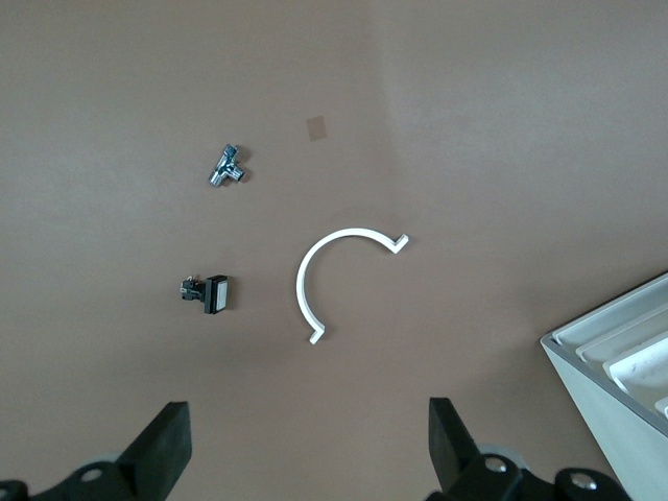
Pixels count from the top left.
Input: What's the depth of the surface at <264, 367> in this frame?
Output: Around 59.8 centimeters
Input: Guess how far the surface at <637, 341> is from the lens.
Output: Around 47.5 centimeters
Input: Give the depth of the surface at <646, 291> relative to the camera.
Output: Around 54.1 centimeters
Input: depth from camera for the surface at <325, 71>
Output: Around 53.9 centimeters
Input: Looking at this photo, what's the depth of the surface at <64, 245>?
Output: Around 58.6 centimeters
